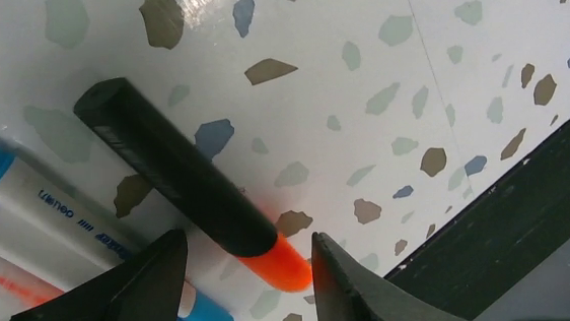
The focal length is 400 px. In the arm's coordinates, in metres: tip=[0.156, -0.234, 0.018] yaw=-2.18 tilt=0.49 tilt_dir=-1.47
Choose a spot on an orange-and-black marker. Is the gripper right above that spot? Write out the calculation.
Orange-and-black marker: pixel (113, 108)
Spot straight below the gripper: (247, 237)
Gap right in the image ~ -0.038 m
Gap up in the image ~ 0.058 m
Image right, in the arm's axes = (cos(yaw), sin(yaw)) = (cos(-2.18), sin(-2.18)) = (-0.572, -0.820)
Image up, in the arm's axes = (-sin(yaw), cos(yaw)) = (0.820, -0.572)
Move = gap right * image right + gap up * image up = -0.038 * (-0.572, -0.820) + 0.058 * (0.820, -0.572) = (0.069, -0.002) m
Goal = tip + move = (0.156, -0.234) + (0.069, -0.002) = (0.225, -0.236) m
Distance to move = sqrt(0.069**2 + (-0.002)**2) = 0.069 m
Lined up (within 0.02 m)? 0.069 >= 0.02, so no
